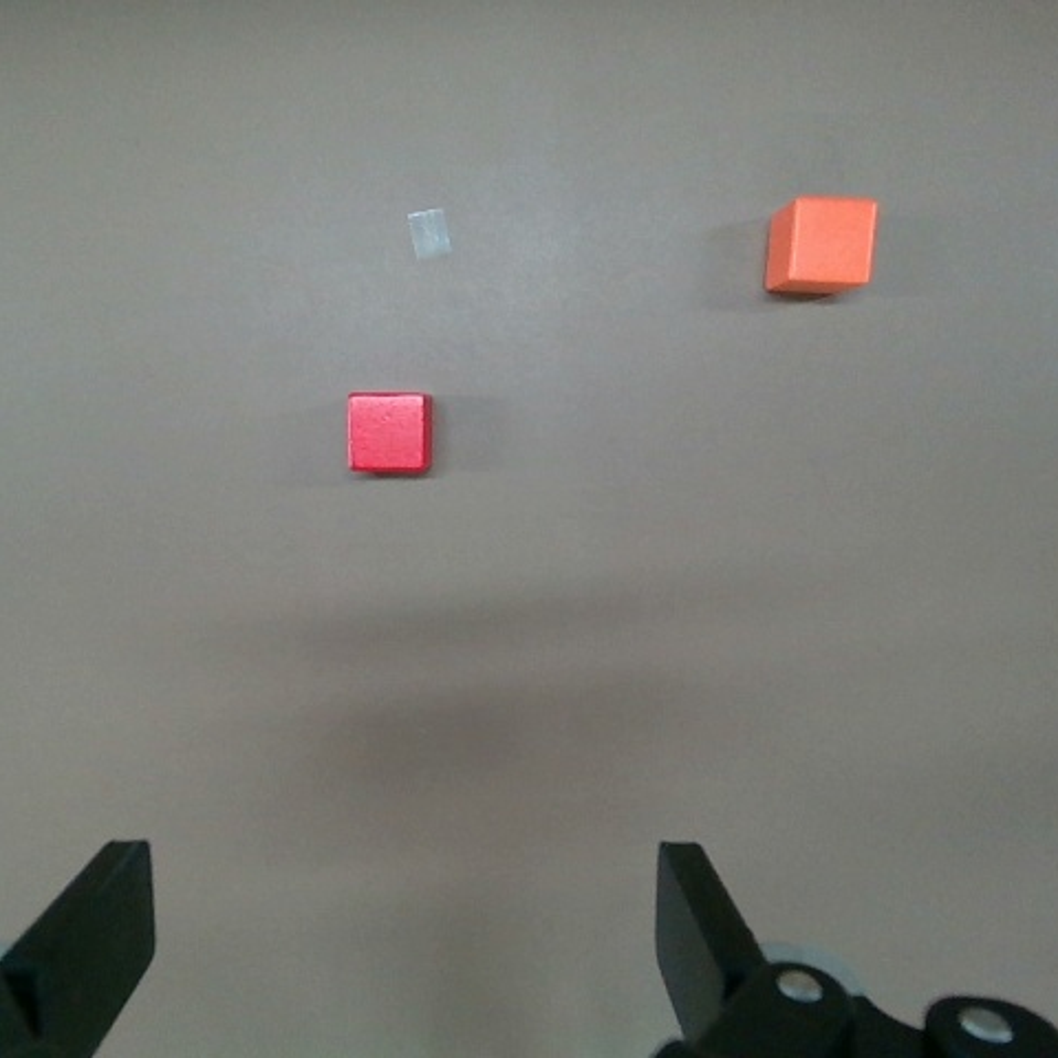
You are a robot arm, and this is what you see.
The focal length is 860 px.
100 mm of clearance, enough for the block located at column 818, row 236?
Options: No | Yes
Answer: Yes
